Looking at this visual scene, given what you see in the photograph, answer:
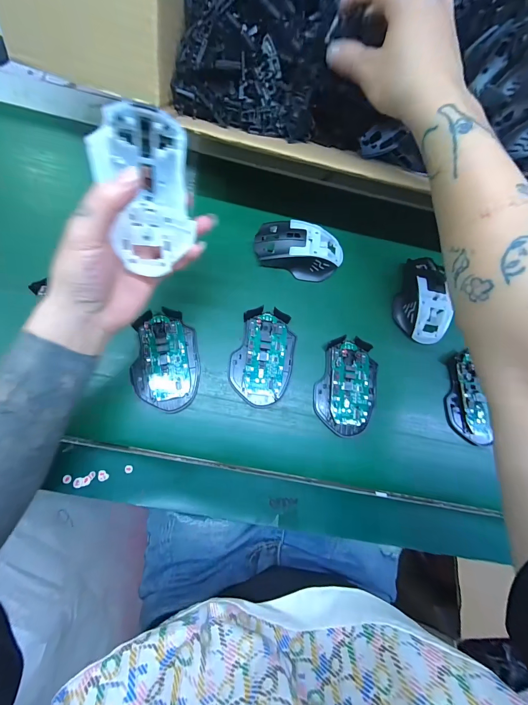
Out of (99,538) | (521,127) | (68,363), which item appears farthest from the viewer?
(99,538)

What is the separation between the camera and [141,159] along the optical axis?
240 mm

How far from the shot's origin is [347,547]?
433 mm

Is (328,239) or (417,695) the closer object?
(417,695)

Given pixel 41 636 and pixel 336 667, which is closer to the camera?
pixel 336 667

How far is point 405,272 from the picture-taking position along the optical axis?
1.350 ft

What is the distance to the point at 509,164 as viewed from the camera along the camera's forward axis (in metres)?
0.221

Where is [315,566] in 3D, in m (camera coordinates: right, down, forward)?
(0.073, 0.299, 0.422)

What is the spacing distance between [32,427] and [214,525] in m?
0.297

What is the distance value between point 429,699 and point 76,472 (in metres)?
0.332

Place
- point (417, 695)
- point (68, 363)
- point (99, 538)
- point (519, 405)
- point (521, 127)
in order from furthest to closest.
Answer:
point (99, 538)
point (521, 127)
point (68, 363)
point (519, 405)
point (417, 695)

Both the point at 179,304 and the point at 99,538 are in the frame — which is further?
the point at 99,538

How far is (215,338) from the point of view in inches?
14.68

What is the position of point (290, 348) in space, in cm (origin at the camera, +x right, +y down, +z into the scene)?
(3.2, -0.5, 37.1)

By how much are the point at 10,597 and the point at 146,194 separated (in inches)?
18.20

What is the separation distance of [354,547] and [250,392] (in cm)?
28.7

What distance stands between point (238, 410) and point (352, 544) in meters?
0.274

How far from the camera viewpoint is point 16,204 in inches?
17.22

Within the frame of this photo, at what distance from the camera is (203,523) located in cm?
43.9

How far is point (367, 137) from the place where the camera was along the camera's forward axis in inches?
13.32

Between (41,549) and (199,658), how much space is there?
0.370 m

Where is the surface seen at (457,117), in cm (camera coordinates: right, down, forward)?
(14.5, -17.6, 22.6)

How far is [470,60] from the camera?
32.7 centimetres
